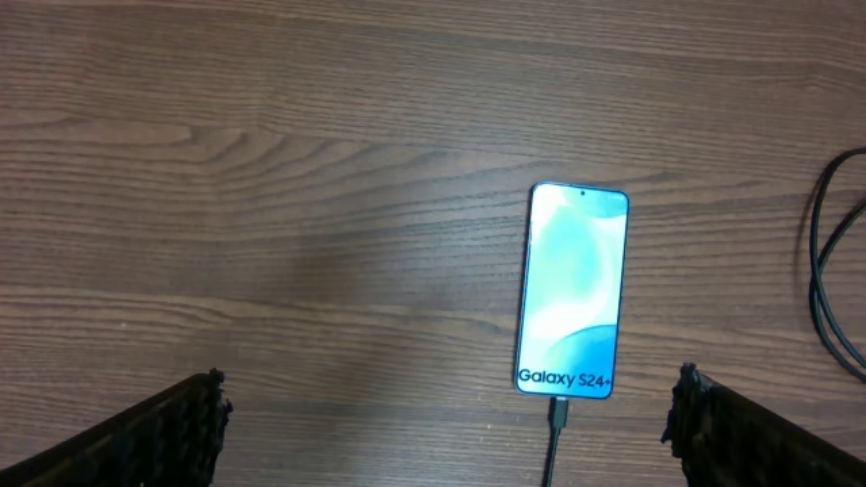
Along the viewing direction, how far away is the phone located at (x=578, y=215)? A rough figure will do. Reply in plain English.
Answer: About 0.33m from the camera.
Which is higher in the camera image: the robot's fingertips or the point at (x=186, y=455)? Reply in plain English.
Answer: In the camera image, the robot's fingertips appear higher than the point at (x=186, y=455).
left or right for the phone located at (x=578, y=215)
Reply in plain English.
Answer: right
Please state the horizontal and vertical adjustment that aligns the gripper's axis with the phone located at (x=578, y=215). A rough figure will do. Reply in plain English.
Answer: It's 0.11m to the right and 0.05m down.
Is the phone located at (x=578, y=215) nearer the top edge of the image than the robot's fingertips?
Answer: Yes.
